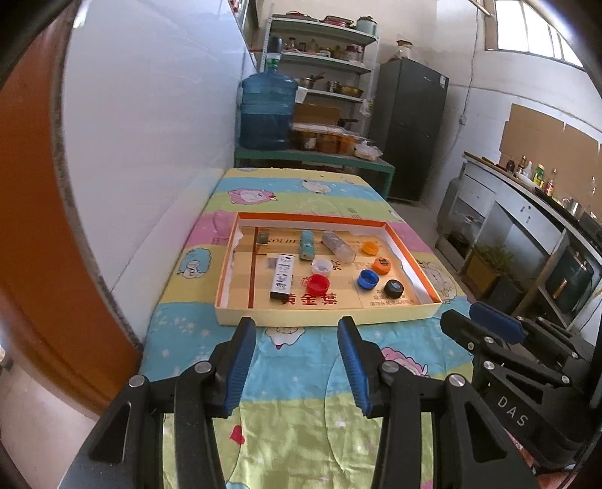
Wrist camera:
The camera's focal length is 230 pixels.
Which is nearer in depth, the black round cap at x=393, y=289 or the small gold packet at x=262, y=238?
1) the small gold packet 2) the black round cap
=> 2)
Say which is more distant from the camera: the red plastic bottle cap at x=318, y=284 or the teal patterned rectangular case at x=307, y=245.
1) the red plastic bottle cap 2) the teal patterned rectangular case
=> 2)
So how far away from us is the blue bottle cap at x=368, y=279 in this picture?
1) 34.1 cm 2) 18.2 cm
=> 1)
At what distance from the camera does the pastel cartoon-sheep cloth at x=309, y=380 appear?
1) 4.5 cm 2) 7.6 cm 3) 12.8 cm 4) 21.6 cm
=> 4)
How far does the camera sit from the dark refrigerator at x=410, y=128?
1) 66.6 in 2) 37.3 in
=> 1)
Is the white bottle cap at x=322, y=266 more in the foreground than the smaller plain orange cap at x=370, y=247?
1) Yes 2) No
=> 1)
